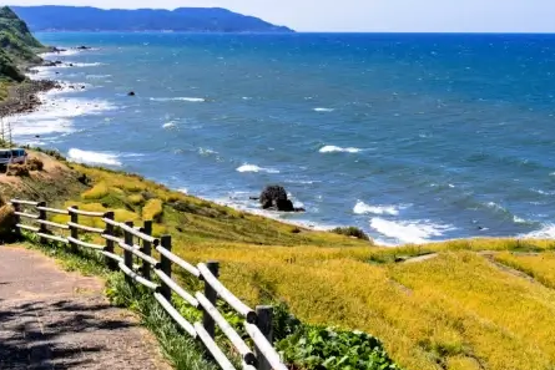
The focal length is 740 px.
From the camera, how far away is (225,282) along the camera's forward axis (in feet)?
63.6

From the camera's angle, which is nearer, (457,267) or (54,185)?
(457,267)

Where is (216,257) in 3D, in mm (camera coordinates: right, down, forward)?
(-2076, 2415, 25456)

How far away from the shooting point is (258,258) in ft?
90.4

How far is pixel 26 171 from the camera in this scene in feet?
172

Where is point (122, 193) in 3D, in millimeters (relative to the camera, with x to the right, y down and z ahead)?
(-11022, 552, 52915)

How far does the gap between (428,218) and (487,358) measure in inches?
1678

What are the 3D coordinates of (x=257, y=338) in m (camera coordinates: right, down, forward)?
(-0.21, 1.63, 8.15)

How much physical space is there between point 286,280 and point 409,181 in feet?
179

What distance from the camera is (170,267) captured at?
1296 centimetres

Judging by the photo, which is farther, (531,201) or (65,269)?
(531,201)

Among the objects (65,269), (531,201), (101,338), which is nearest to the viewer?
(101,338)

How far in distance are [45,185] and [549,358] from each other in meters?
39.7

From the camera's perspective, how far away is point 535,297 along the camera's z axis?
28.8 meters

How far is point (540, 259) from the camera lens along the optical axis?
37907 millimetres

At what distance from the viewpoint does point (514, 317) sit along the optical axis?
82.4 feet

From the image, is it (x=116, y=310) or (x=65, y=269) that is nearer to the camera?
(x=116, y=310)

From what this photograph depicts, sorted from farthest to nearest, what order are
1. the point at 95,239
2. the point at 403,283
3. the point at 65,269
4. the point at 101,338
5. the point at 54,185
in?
the point at 54,185 → the point at 403,283 → the point at 95,239 → the point at 65,269 → the point at 101,338

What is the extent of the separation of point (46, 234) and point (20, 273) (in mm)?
4457

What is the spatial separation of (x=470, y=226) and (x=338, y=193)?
52.4ft

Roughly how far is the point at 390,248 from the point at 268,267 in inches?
779

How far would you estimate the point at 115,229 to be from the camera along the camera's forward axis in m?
16.9

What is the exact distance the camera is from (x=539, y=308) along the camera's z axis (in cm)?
2672
